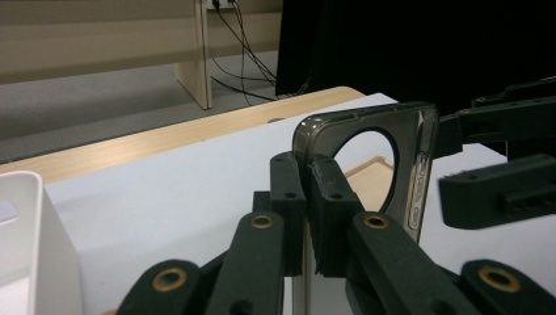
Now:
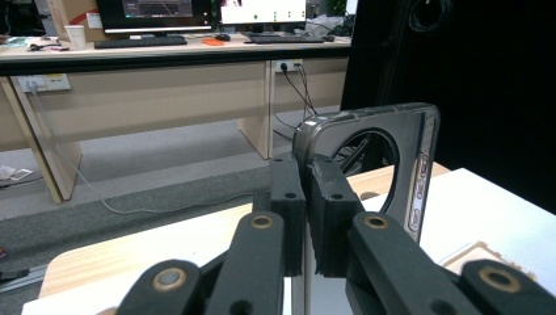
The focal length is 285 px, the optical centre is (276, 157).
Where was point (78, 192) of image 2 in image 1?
out of view
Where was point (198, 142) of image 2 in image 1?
[130, 93]
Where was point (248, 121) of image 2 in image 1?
[184, 68]
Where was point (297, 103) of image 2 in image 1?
[234, 46]
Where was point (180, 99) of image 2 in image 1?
[94, 38]
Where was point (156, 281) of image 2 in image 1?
on the gripper
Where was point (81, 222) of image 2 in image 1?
out of view
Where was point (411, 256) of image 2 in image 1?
on the gripper
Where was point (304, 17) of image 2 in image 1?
out of view
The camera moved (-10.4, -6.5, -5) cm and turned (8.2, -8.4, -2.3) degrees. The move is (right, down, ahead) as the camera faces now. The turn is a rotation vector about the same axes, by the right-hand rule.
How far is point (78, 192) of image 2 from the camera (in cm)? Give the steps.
Same point in image 1: out of view, so can't triangulate
Depth ≈ 159.7 cm
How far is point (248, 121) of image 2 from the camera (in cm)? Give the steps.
Same point in image 1: (184, 68)
Lens distortion: small
Corrected for the turn = (184, 68) rotated by (-8.2, 8.4, 2.3) degrees = (233, 111)
Disparity in x = 233 - 248 = -15 px
Pixels from centre = 233 - 276 = -43 px
Depth = (focal length * move right - pixels from centre * move ahead) / disparity = (285 * (-10.4) - (-43) * (-5)) / (-15) = (-2964 - 215) / (-15) = -3179 / (-15) = 211.9 cm
